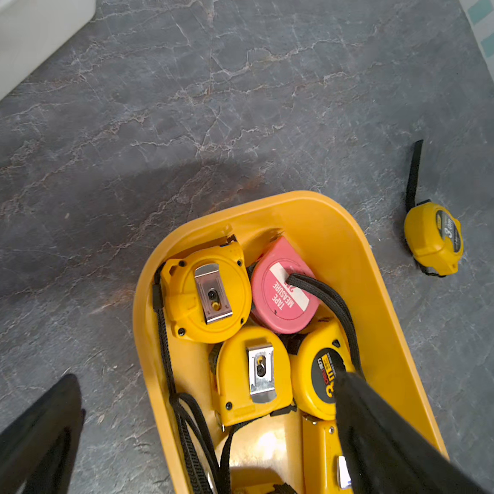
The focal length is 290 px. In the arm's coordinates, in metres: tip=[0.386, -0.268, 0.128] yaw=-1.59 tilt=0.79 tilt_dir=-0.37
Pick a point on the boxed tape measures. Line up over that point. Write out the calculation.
Boxed tape measures: pixel (252, 372)
Going straight down, the gripper lands at: (157, 355)
Gap right in the image ≈ 0.062 m
Gap up in the image ≈ -0.012 m
Image right, in the arm's axes = (cos(yaw), sin(yaw)) = (cos(-1.59), sin(-1.59)) = (-0.019, -1.000)
Image up, in the arm's axes = (-sin(yaw), cos(yaw)) = (1.000, -0.019)
Move = gap right × image right + gap up × image up = 0.062 × (-0.019, -1.000) + (-0.012) × (1.000, -0.019) = (-0.013, -0.062) m
Target = tip + move = (0.386, -0.268) + (-0.013, -0.062) = (0.373, -0.330) m
Distance to move = √((-0.013)² + (-0.062)²) = 0.063 m
Lined up before the move (within 0.02 m)? 0.063 ≥ 0.02, so no
